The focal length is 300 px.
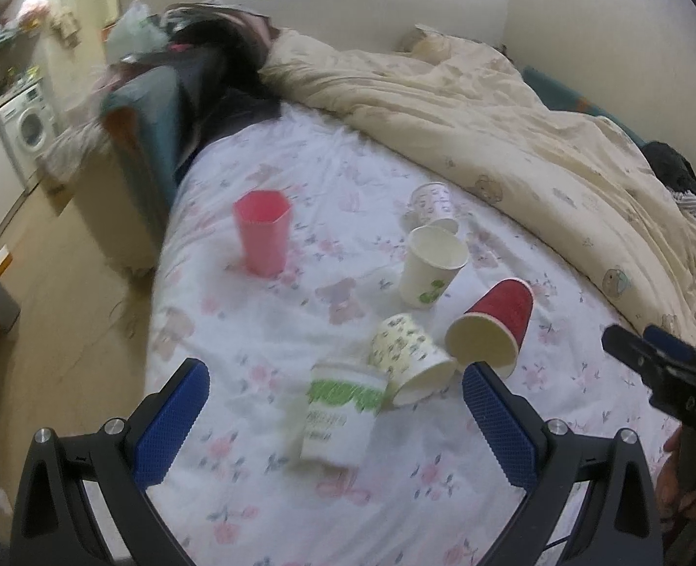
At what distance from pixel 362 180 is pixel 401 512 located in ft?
1.625

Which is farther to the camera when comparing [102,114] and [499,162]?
[499,162]

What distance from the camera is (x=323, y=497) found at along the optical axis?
0.216 m

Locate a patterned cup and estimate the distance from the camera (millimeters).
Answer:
(410,359), 253 millimeters

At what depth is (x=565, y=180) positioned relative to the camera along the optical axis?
49.7 cm

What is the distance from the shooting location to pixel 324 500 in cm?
21.5

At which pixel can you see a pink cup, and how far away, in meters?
(263, 237), 0.317 meters

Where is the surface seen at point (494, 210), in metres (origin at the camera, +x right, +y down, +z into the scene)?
(0.270, -0.132, 0.494)

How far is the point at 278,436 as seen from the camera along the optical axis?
0.249 m

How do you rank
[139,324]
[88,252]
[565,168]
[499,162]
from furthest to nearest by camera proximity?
1. [88,252]
2. [139,324]
3. [565,168]
4. [499,162]

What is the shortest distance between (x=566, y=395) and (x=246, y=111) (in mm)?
905

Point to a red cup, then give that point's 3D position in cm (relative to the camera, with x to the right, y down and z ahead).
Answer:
(491, 331), at (14.0, 4.8, 26.8)

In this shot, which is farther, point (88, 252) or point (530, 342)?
point (88, 252)

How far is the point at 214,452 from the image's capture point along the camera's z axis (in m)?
0.223

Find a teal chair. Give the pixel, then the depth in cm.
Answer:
(143, 119), 30.3 cm

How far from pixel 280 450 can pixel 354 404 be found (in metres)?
0.091

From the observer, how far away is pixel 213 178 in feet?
1.484

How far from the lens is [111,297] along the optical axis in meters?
0.838

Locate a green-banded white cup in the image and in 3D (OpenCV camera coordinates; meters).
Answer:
(341, 417), at (-0.004, 0.103, 0.215)

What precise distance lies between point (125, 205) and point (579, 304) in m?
0.990

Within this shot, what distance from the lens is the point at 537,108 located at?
2.457 feet

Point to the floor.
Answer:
(70, 305)

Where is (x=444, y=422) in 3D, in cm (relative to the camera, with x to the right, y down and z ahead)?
(10.1, 14.5, 27.7)
